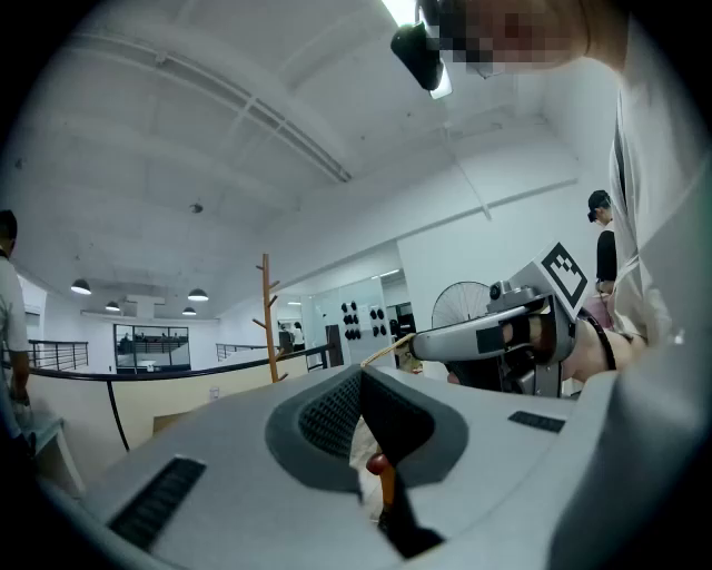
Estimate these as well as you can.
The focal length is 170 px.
how far past point (480,202) is point (346,308), depth-wise
(Unit: m)
3.30
For this image, determine the depth of point (336,332). (Unit: m)
2.49
what depth is point (326,321) at
(Unit: m)
5.13
In terms of distance from the camera, does point (320,174) exceed point (471,261)? Write 1 for yes and 0 for no.
1
Is point (373,317) less than 10 metres out from the lens? Write 1 for yes and 0 for no.
1
Measure how far point (480,202) and point (471,261) are from each other. (Unit: m)
0.66
